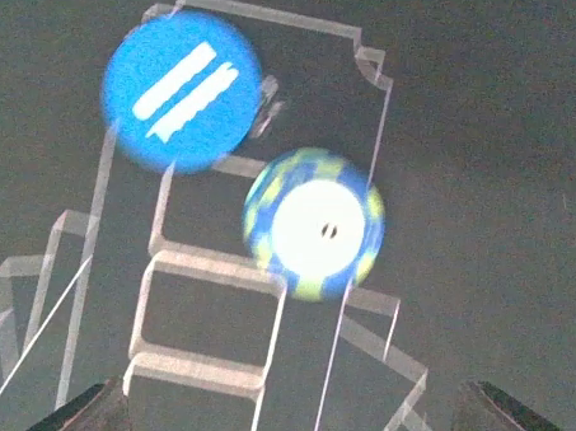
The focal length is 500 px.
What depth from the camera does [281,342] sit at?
0.544 ft

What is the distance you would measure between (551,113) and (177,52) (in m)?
0.12

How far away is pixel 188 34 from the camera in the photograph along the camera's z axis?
6.29 inches

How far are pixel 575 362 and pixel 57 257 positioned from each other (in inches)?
7.02

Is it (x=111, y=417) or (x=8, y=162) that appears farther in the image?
(x=8, y=162)

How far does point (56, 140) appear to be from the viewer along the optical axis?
0.538ft

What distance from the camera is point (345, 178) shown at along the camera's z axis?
15.6 cm

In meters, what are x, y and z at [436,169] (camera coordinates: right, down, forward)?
(0.049, -0.015, 0.166)

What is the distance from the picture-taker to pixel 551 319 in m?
0.17

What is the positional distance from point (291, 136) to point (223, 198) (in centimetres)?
3.1

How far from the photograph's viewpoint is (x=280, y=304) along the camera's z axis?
16.6 centimetres

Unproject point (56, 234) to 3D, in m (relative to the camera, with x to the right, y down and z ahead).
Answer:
(-0.077, 0.006, 0.164)

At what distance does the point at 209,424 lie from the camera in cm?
16.6

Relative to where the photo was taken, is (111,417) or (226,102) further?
(226,102)

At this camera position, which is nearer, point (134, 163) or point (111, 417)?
point (111, 417)

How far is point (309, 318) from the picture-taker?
16.6 cm

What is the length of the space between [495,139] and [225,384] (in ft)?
0.40

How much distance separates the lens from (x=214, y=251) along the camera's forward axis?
165 mm

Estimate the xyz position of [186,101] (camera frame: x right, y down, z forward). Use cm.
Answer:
(-3.3, -3.7, 16.0)

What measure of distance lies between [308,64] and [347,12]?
2.1cm

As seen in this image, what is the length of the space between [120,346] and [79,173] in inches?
2.34
